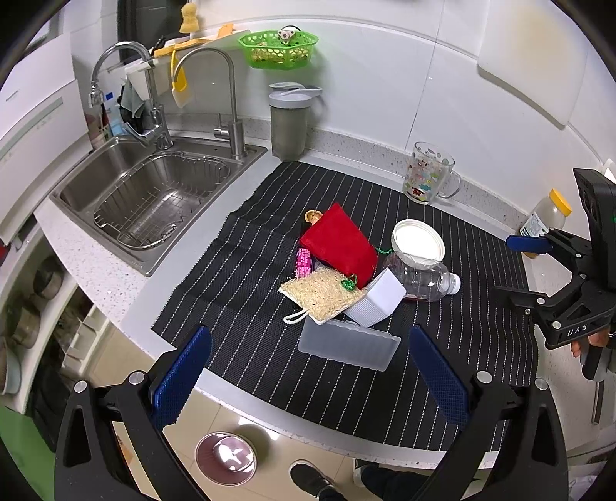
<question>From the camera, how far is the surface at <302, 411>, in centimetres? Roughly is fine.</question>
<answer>It's 22 centimetres away.</answer>
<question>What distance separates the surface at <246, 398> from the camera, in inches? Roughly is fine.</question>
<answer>It's roughly 9 inches from the lens.</answer>
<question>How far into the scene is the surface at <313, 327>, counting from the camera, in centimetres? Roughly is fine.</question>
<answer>24 centimetres from the camera.</answer>
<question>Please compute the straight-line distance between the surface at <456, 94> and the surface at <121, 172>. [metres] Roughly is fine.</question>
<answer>1.12 metres</answer>
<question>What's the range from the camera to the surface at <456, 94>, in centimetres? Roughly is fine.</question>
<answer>The camera is 31 centimetres from the surface at <456, 94>.</answer>
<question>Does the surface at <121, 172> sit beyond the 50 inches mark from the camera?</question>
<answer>No.</answer>
